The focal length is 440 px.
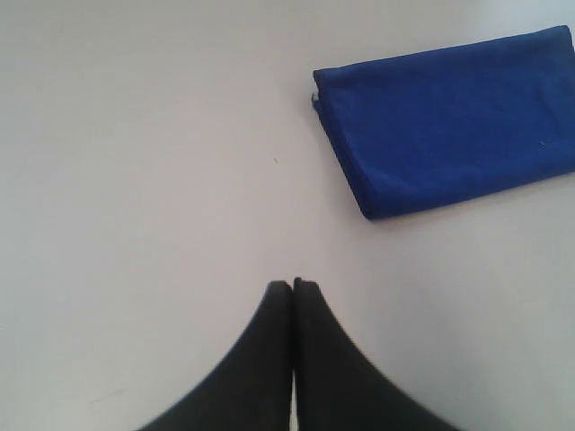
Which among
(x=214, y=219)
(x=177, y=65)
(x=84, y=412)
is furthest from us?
(x=177, y=65)

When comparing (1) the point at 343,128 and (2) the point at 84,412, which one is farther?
(1) the point at 343,128

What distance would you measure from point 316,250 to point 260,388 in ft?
1.00

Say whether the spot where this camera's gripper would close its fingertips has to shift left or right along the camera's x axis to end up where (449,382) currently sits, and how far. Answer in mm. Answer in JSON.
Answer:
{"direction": "right", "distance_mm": 117}

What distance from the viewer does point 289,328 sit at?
91 millimetres

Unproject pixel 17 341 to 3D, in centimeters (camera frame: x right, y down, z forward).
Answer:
(-19.3, 10.5, 32.1)

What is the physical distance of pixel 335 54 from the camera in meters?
0.50

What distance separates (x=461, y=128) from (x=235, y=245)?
0.799 feet

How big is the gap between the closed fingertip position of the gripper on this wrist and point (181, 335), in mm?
235

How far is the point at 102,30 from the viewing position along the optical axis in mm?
495

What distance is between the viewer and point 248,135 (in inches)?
17.07

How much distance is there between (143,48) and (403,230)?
0.34 meters

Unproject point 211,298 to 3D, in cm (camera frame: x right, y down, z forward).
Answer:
(-5.8, 8.0, 34.6)

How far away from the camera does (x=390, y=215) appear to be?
1.253 ft

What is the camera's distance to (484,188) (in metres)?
0.40

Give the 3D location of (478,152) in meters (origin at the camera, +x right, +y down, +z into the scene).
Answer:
(0.180, -0.041, 0.415)

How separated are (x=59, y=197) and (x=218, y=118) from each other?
0.527 ft

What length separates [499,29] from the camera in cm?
53.0

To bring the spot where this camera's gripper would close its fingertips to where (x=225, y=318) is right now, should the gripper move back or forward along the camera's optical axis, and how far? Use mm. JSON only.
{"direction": "forward", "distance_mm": 219}

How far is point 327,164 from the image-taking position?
1.380 ft

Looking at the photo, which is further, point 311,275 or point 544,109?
point 544,109

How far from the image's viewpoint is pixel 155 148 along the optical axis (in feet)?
1.38

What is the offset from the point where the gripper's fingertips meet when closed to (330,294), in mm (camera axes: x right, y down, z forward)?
(34, 47, 234)

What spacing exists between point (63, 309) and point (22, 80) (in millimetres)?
253

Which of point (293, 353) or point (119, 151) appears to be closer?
point (293, 353)

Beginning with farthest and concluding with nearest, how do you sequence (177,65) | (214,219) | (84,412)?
(177,65), (214,219), (84,412)

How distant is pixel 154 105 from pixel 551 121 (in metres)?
0.39
